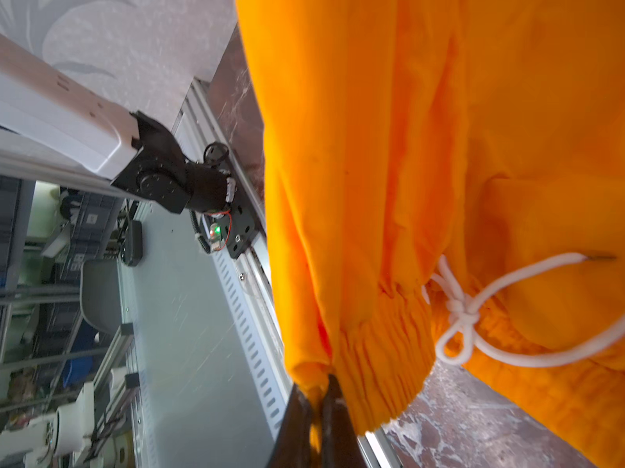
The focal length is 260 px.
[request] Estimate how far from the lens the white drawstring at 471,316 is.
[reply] 160 mm
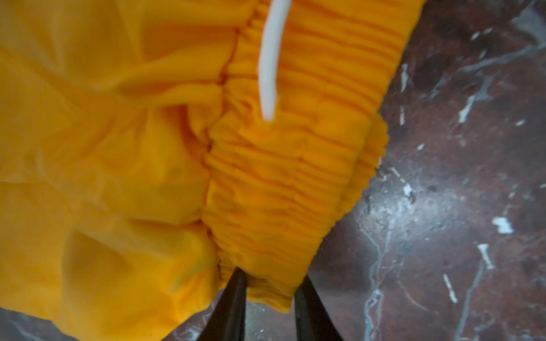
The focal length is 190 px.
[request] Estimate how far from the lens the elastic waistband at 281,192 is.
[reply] 74 mm
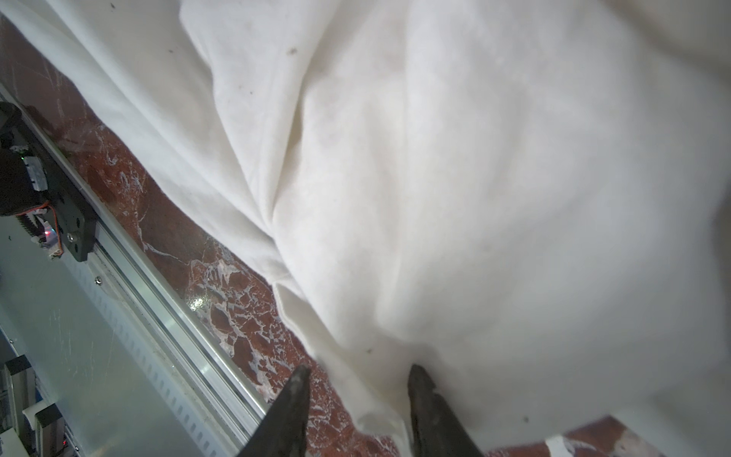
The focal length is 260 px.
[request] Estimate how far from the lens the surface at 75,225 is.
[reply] 269 mm
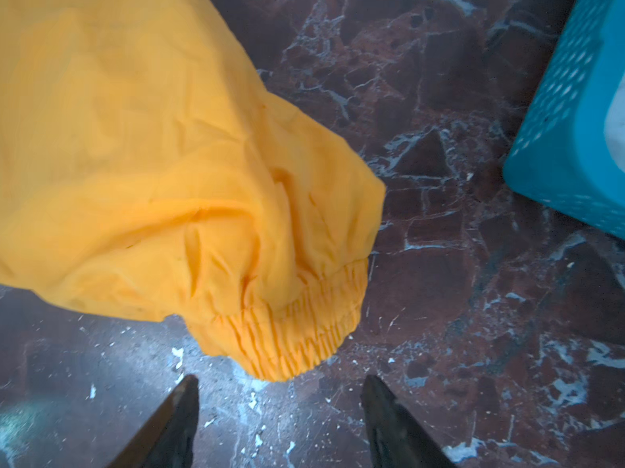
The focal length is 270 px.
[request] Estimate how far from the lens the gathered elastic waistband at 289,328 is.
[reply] 138 mm
